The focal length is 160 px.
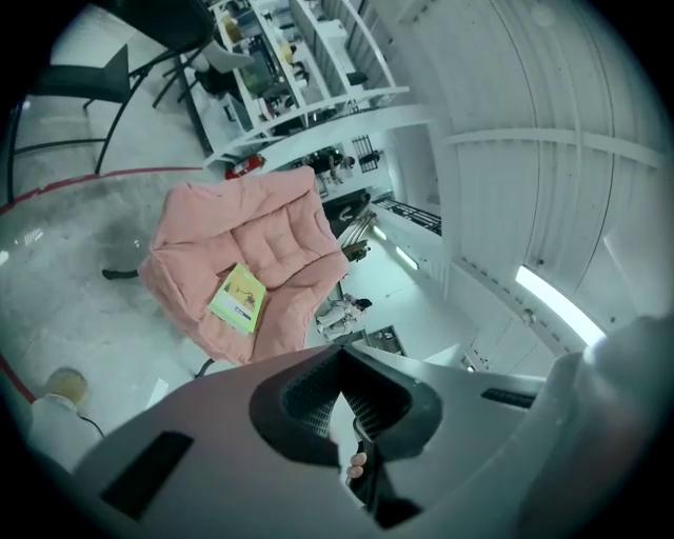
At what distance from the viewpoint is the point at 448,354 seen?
8.364 ft

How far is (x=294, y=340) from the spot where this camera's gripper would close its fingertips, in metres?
0.447

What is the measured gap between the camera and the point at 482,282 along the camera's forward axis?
1934mm

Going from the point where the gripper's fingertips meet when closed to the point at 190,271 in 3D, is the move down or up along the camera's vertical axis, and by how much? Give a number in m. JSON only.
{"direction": "up", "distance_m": 0.042}

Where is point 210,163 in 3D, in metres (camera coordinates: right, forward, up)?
(-1.208, 1.095, 0.968)

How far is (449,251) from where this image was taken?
2.441 meters

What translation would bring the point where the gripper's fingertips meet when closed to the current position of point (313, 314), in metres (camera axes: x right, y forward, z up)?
(-0.124, 0.585, -0.161)

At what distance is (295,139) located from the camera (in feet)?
4.573

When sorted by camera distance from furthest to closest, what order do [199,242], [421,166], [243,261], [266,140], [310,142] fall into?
[421,166], [310,142], [266,140], [243,261], [199,242]

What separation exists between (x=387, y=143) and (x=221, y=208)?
192.56 inches

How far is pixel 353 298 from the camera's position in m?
2.857

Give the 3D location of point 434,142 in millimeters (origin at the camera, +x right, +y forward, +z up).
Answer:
(1310, 1670, 1711)

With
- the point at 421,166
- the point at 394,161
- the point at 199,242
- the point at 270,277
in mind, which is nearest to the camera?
the point at 199,242

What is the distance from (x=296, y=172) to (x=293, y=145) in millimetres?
1179

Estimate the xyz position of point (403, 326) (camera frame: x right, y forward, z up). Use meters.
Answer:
(1.365, 3.114, -1.273)

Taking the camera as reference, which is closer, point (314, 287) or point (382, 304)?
point (314, 287)

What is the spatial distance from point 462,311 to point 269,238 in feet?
12.074

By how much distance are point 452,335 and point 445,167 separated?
9.640 ft

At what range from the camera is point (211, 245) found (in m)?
0.438

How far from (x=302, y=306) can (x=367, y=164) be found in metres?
4.194

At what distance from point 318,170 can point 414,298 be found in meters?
3.613

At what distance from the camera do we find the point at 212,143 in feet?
3.096

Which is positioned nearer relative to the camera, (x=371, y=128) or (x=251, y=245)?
(x=251, y=245)

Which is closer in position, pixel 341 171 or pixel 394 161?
pixel 341 171

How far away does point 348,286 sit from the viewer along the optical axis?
14.792 feet

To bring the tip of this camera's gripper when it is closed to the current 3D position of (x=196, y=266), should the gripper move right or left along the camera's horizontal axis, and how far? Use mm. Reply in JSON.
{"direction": "left", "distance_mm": 393}

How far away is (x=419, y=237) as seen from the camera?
3516 millimetres
